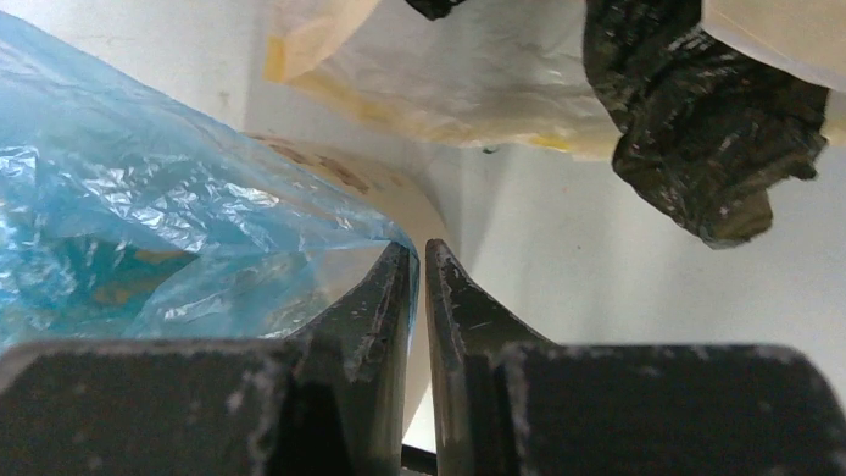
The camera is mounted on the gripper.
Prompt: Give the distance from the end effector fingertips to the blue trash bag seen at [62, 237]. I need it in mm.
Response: 157

